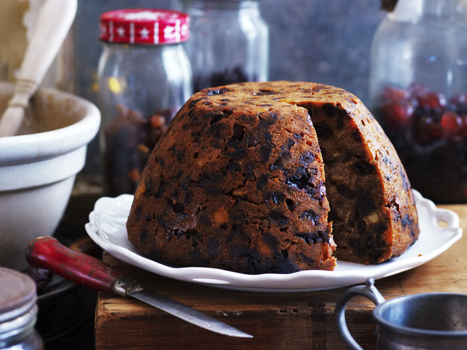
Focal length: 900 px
Query: Checking: how far is the red star-patterned lid at (144, 26) from my camera right now?
Result: 815 mm
Query: Which is further off, the surface at (341, 225) or the jar of dried fruit at (139, 88)?
Result: The jar of dried fruit at (139, 88)
Query: How far into the scene is the knife at (113, 282), counting from the camera?
Result: 624 mm
Query: The surface at (213, 214) or the surface at (394, 27): which one is farther away from the camera?
Result: The surface at (394, 27)
